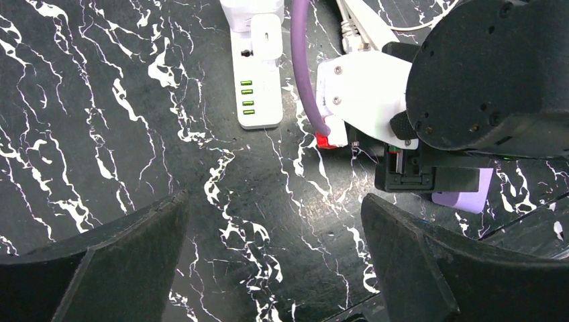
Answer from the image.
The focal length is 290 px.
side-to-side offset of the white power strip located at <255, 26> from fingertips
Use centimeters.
left: 1.9
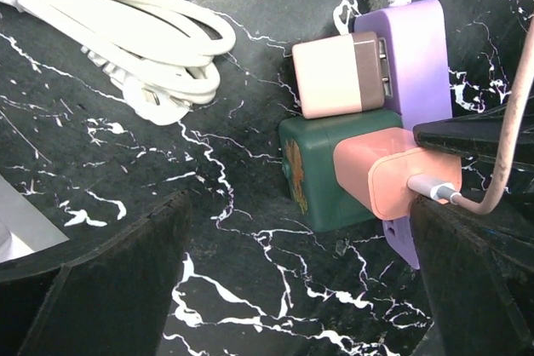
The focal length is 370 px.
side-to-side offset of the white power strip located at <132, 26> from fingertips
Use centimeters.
left: 7.7
